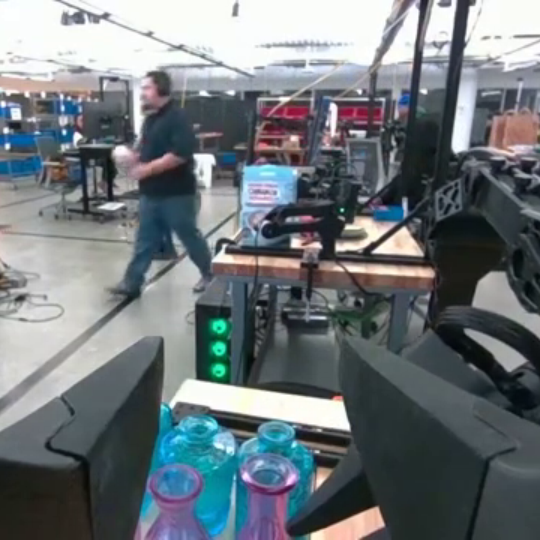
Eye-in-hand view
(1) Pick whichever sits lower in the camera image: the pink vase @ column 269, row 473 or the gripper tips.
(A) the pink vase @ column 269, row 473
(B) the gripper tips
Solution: (A) the pink vase @ column 269, row 473
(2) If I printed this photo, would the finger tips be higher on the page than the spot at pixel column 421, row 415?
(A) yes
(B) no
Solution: (A) yes
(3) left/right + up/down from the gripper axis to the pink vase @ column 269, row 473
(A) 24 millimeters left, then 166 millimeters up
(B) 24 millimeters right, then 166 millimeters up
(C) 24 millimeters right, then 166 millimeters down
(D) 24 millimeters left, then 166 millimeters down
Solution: (C) 24 millimeters right, then 166 millimeters down
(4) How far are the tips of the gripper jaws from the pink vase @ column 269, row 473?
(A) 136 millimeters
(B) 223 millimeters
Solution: (B) 223 millimeters
